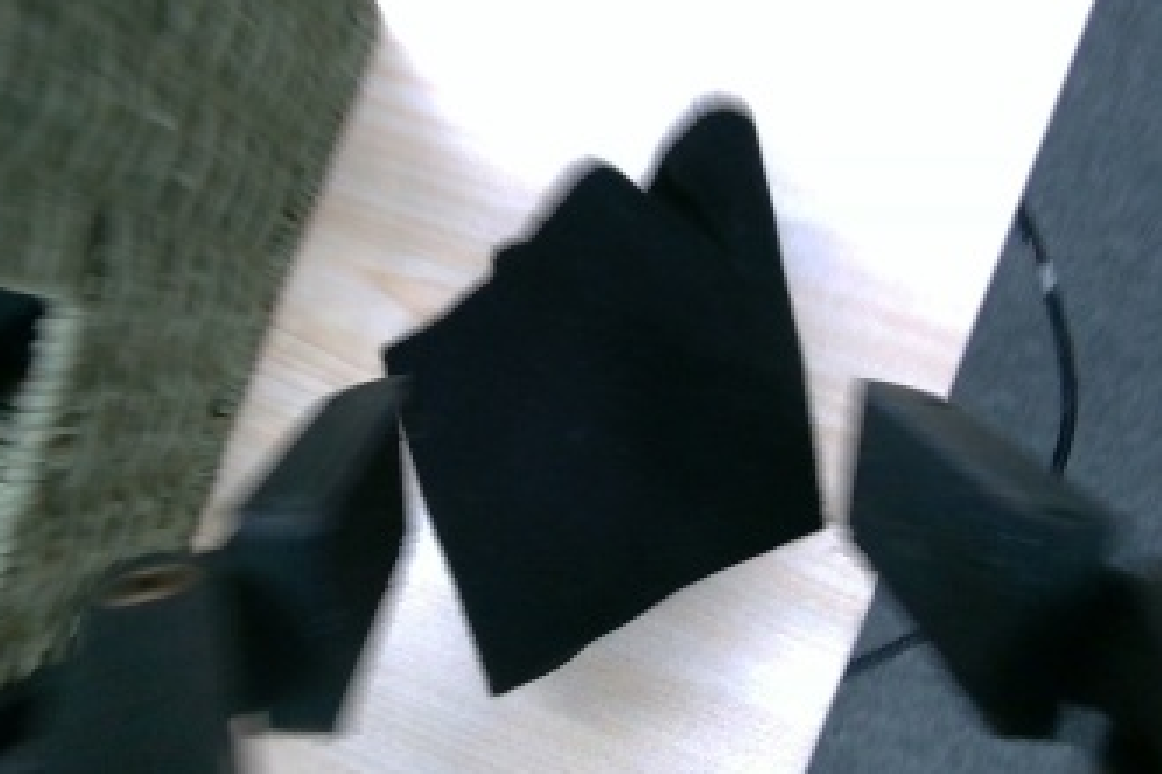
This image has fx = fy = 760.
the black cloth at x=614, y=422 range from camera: 189 millimeters.
